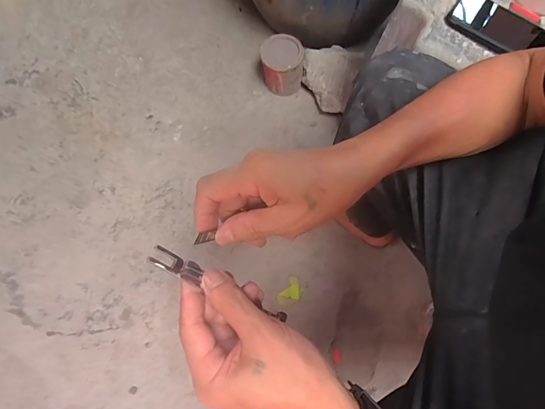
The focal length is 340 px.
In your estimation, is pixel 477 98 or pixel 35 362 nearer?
pixel 477 98

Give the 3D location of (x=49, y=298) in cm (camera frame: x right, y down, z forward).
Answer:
(-49.8, 21.1, 80.9)

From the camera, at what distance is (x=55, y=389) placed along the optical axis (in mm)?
765

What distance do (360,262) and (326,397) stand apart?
0.565 m

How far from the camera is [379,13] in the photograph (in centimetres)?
78.6

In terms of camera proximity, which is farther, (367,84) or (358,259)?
(358,259)

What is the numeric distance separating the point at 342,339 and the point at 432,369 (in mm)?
406

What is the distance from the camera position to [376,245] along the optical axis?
2.496 ft

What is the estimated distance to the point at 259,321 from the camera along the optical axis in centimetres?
24.1

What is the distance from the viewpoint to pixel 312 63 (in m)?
0.834

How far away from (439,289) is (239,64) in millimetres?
780

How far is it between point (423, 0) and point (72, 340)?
932 mm

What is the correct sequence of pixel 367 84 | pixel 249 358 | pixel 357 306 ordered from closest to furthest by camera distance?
pixel 249 358
pixel 367 84
pixel 357 306

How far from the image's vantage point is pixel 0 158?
893 millimetres

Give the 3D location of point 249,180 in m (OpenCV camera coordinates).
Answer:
(-0.016, -0.017, 0.248)

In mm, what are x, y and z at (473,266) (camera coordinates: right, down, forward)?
(225, 69, 368)

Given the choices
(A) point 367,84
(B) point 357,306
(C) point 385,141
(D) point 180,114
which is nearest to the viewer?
(C) point 385,141

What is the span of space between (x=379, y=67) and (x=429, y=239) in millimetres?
209

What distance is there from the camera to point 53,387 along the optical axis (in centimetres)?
76.7

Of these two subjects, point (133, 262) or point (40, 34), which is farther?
point (40, 34)

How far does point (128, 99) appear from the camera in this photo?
3.036ft

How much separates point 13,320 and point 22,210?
0.248m

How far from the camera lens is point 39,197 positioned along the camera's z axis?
86.1cm
